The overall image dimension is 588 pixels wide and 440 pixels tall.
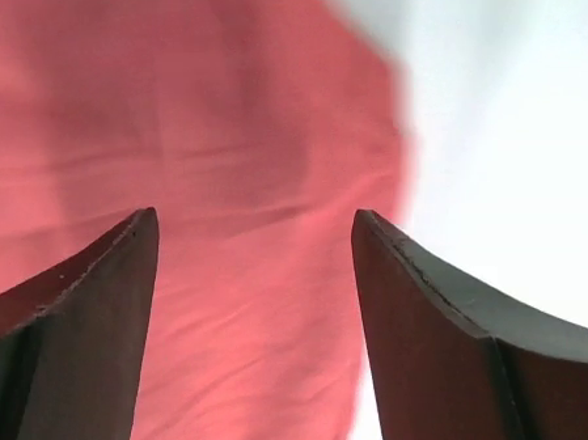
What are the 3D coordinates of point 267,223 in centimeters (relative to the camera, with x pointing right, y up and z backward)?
(-1.1, 0.0, -20.0)

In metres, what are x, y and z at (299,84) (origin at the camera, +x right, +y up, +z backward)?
(0.001, 0.047, -0.177)

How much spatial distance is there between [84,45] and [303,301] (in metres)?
0.13

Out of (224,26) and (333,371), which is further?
(333,371)

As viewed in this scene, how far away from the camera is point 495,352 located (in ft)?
0.24

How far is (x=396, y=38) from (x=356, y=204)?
6.0cm

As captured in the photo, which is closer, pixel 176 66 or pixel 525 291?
pixel 176 66

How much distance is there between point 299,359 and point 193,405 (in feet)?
0.16

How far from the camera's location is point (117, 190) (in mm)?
183

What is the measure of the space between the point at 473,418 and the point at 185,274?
14.1 cm

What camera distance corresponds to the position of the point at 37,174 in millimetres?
176

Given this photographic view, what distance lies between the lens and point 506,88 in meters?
0.20

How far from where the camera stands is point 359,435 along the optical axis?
0.803 ft

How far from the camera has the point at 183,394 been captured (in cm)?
21.6

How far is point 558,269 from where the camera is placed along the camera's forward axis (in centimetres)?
24.7

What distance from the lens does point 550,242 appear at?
0.783ft

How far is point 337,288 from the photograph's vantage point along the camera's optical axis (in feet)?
0.71

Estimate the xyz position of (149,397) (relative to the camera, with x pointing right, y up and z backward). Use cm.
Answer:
(-6.1, -7.4, -21.2)

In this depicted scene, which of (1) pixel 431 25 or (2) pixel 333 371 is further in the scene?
(2) pixel 333 371

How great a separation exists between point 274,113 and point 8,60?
0.09 metres

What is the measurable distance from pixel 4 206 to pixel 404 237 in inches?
5.46
